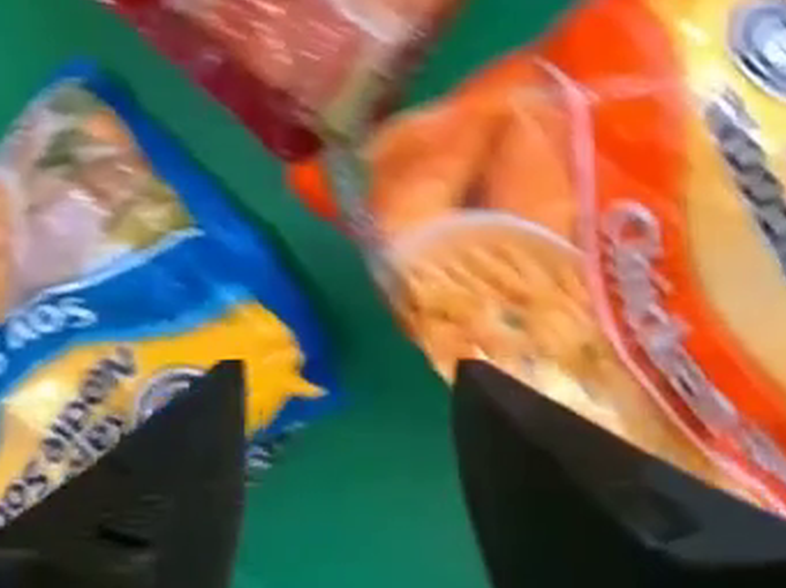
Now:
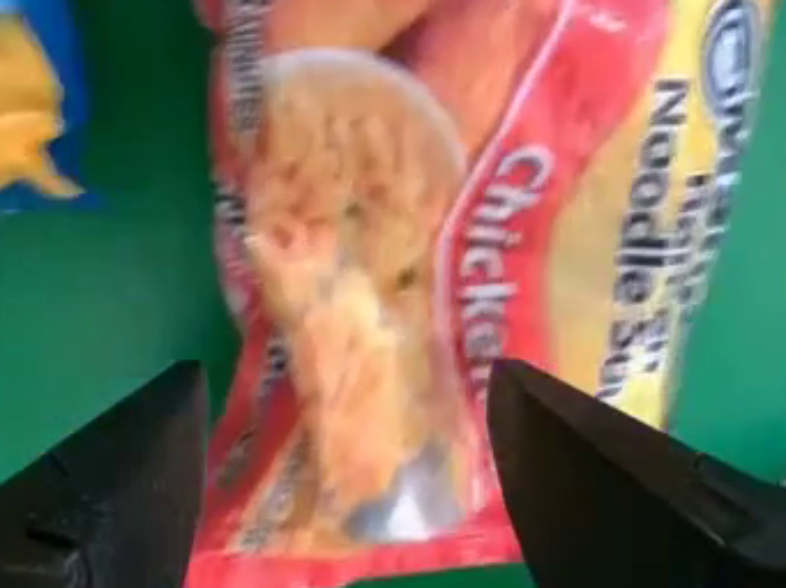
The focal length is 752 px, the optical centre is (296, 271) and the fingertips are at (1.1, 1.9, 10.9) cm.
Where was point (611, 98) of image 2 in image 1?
[668, 140]
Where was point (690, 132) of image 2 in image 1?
[773, 126]
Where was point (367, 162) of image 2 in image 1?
[495, 281]
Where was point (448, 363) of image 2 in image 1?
[667, 408]
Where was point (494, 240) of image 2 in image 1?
[647, 292]
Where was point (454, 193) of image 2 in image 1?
[582, 273]
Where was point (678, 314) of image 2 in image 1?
out of view
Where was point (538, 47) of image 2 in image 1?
[570, 140]
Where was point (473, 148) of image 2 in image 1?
[571, 234]
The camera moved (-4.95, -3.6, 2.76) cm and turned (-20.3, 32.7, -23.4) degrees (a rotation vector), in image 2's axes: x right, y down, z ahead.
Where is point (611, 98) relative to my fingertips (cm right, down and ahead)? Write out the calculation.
In image 1: (668, 140)
Lens distortion: small
Without the rotation = (668, 140) rotated by (20.3, -32.7, 23.4) degrees = (307, -52)
Shift in x = 307 - 611 = -304 px
Pixels from centre = 307 - 296 = 11 px
Depth = (focal length * move right - pixels from centre * move ahead) / shift = (752 * (-4.95) - 11 * 2.76) / (-304) = (-3722.4 - 30.36) / (-304) = -3752.76 / (-304) = 12.3 cm
Right of the camera = (x - centre x) * depth / focal length = (611 - 296) * 12.3 / 752 = 5.2 cm
Down from the camera = (y - centre y) * depth / focal length = (98 - 271) * 12.3 / 752 = -2.8 cm
From the fingertips = (right, down, depth) - fingertips = (5.2, -2.8, 12.3) - (1.1, 1.9, 10.9) = (4.1, -4.7, 1.4) cm
Would the fingertips close on that exact spot? no
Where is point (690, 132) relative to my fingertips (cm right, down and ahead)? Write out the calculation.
In image 1: (773, 126)
Lens distortion: small
Without the rotation = (773, 126) rotated by (20.3, -32.7, 23.4) degrees = (384, -15)
Shift in x = 384 - 690 = -306 px
Pixels from centre = 384 - 296 = 88 px
Depth = (focal length * move right - pixels from centre * move ahead) / shift = (752 * (-4.95) - 88 * 2.76) / (-306) = (-3722.4 - 242.88) / (-306) = -3965.28 / (-306) = 13.0 cm
Right of the camera = (x - centre x) * depth / focal length = (690 - 296) * 13.0 / 752 = 6.8 cm
Down from the camera = (y - centre y) * depth / focal length = (132 - 271) * 13.0 / 752 = -2.4 cm
From the fingertips = (right, down, depth) - fingertips = (6.8, -2.4, 13.0) - (1.1, 1.9, 10.9) = (5.7, -4.3, 2.1) cm
Would the fingertips close on that exact spot? no
